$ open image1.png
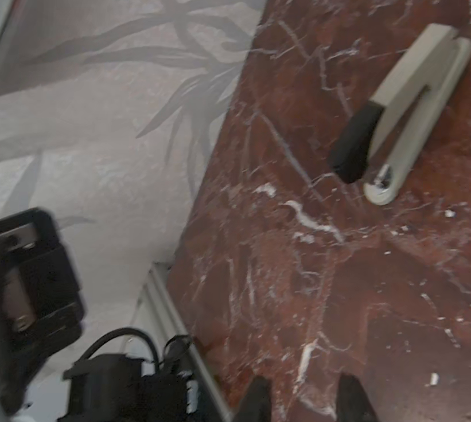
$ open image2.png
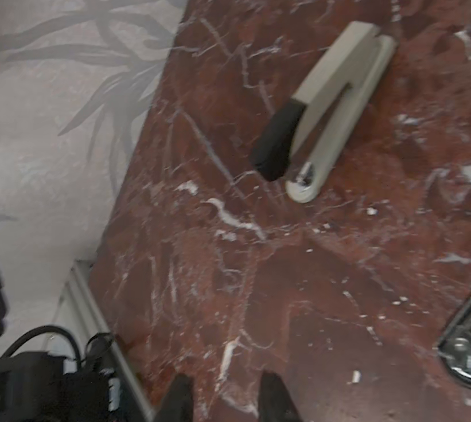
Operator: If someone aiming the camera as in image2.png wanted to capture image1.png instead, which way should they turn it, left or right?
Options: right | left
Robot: left
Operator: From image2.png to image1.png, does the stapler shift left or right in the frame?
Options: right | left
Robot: right
